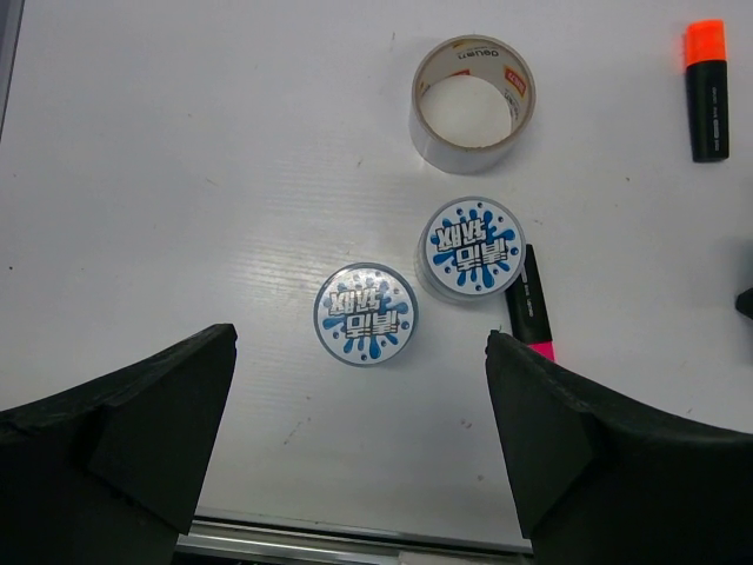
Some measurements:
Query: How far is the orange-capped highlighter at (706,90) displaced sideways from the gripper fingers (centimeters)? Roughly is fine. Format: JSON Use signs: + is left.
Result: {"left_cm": -25}
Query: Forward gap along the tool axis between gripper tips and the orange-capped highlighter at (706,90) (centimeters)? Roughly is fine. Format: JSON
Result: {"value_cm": 25}
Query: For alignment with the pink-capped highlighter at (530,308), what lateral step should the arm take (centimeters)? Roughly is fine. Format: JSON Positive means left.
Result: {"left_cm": -12}
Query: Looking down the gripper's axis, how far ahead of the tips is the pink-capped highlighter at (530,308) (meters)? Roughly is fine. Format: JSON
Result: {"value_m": 0.12}
